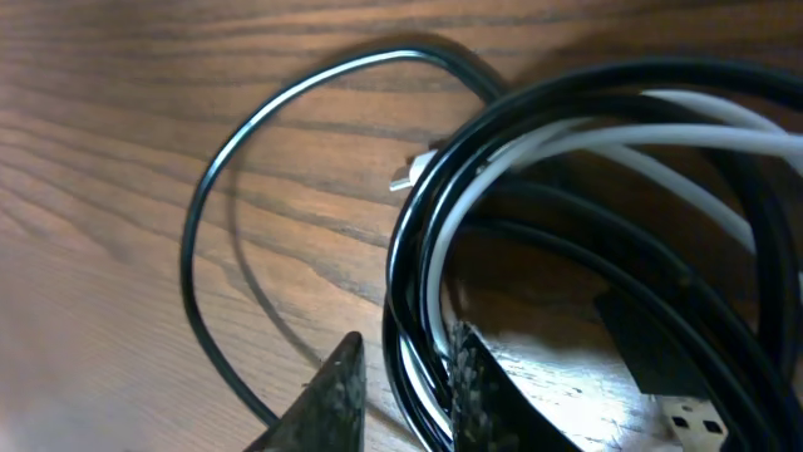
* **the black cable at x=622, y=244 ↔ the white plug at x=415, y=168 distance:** 5.0 cm.
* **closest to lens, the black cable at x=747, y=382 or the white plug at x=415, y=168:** The black cable.
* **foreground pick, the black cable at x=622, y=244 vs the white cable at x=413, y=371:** The black cable.
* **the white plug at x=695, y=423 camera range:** 8.2 cm.
